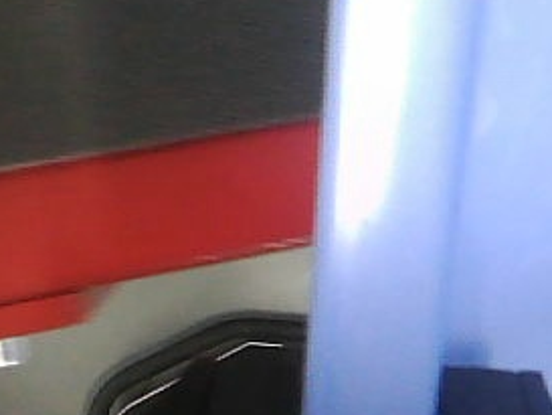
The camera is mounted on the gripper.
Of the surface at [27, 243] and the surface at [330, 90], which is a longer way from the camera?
The surface at [27, 243].

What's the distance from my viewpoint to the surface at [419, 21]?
95 millimeters.

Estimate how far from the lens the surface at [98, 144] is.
272 millimeters.

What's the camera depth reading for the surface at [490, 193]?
136 millimeters.

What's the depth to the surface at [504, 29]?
131 millimeters.

